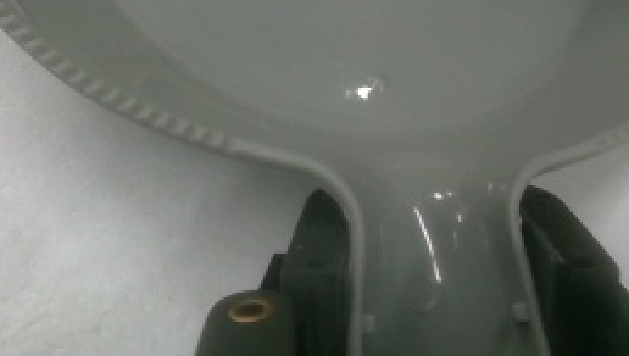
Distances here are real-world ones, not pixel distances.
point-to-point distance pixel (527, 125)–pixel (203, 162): 68 mm.
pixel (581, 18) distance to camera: 133 mm.
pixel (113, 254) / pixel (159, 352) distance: 21 mm.
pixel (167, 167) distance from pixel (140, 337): 35 mm.
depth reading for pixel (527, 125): 106 mm.
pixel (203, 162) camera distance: 113 mm.
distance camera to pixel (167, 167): 116 mm.
